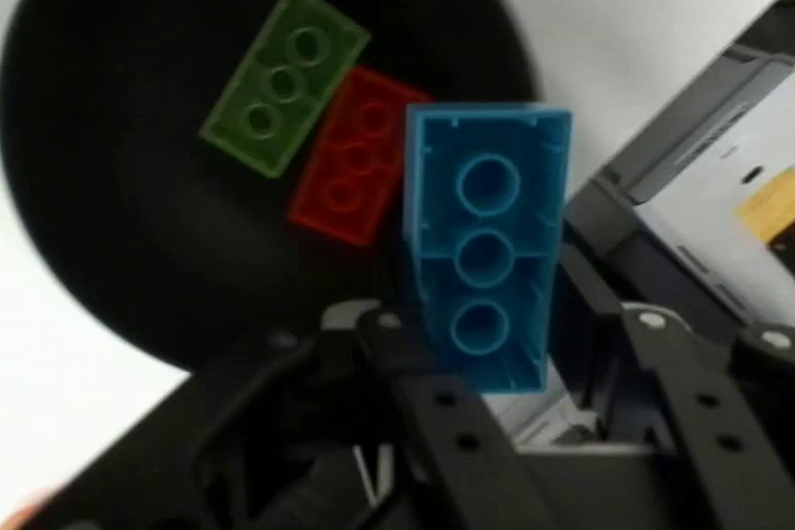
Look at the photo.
Question: Jaw opening for the green block located at column 285, row 82?
A: 34 millimeters B: 62 millimeters
Answer: A

Question: How far does the red block located at column 357, row 157 sit from the green block located at column 285, row 82?
A: 69 millimeters B: 38 millimeters C: 21 millimeters D: 125 millimeters
Answer: B

Question: Which is nearer to the camera, would you say: the blue block located at column 484, row 223 or the red block located at column 357, row 157?
A: the red block B: the blue block
Answer: B

Question: What distance is the green block located at column 285, row 82 from the camera at?
A: 256 millimeters B: 139 millimeters
Answer: A

